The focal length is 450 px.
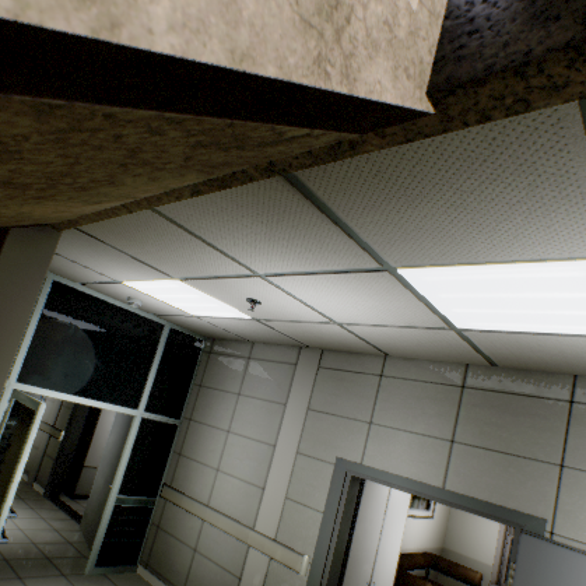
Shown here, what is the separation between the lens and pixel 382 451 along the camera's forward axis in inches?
164

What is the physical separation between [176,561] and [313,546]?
209cm

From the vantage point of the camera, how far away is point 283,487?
463 cm

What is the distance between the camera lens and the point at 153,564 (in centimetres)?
537

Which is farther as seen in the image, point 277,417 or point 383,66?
point 277,417

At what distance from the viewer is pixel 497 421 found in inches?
145

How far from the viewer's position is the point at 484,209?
1739 millimetres

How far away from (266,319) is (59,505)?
19.2 feet

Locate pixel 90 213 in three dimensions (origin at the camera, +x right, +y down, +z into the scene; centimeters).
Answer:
(-115, -44, 255)

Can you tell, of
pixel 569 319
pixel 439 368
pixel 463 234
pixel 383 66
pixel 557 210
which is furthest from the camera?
pixel 439 368

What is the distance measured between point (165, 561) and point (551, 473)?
14.9 feet

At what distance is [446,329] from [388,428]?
145 centimetres

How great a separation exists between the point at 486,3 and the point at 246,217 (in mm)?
1359

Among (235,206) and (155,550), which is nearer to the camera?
(235,206)

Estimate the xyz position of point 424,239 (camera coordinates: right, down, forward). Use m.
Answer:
(0.58, -0.22, 2.07)

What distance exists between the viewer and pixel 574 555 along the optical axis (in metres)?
2.86

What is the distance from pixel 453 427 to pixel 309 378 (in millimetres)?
1674

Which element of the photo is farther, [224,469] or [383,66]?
[224,469]

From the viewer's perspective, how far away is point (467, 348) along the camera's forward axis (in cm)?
354

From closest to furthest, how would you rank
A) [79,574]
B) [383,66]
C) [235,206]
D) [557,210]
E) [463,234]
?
[383,66], [557,210], [463,234], [235,206], [79,574]

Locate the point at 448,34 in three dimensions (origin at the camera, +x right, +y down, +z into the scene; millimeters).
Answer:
(384, -636, 1225)

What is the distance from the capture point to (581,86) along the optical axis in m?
1.06

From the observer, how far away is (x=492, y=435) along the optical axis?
3.66 metres
